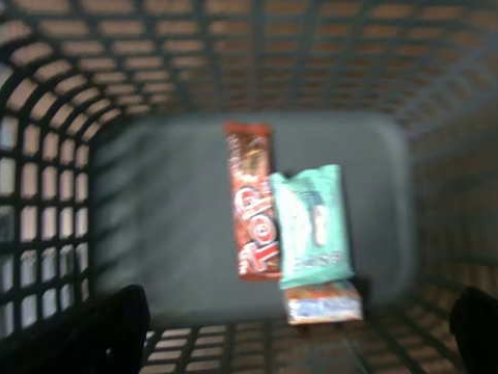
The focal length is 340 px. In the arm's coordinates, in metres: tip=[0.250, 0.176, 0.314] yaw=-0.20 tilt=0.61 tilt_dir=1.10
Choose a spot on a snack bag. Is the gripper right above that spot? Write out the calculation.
Snack bag: pixel (253, 214)
Going straight down, the gripper lands at: (251, 251)
Offset right in the picture ≈ 0.002 m
Offset up in the picture ≈ 0.040 m
Picture right, in the arm's axes = (cos(yaw), sin(yaw)) = (cos(-0.20), sin(-0.20)) = (0.980, -0.199)
Picture up, in the arm's axes = (-sin(yaw), cos(yaw)) = (0.199, 0.980)
Move = offset right · picture right + offset up · picture up = 0.002 · (0.980, -0.199) + 0.040 · (0.199, 0.980) = (0.010, 0.039) m
New position = tip + move = (0.250, 0.176) + (0.010, 0.039) = (0.260, 0.215) m
Distance to move = √(0.010² + 0.039²) = 0.040 m
Lined up (within 0.02 m)? 0.040 ≥ 0.02, so no
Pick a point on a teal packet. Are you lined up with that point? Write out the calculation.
Teal packet: pixel (307, 193)
Going straight down, the gripper lands at: (251, 251)
Offset right in the picture ≈ 0.061 m
Offset up in the picture ≈ 0.064 m
Picture right, in the arm's axes = (cos(yaw), sin(yaw)) = (cos(-0.20), sin(-0.20)) = (0.980, -0.199)
Picture up, in the arm's axes = (-sin(yaw), cos(yaw)) = (0.199, 0.980)
Move = offset right · picture right + offset up · picture up = 0.061 · (0.980, -0.199) + 0.064 · (0.199, 0.980) = (0.073, 0.051) m
New position = tip + move = (0.250, 0.176) + (0.073, 0.051) = (0.323, 0.227) m
Distance to move = √(0.073² + 0.051²) = 0.089 m
Lined up (within 0.02 m)? 0.089 ≥ 0.02, so no
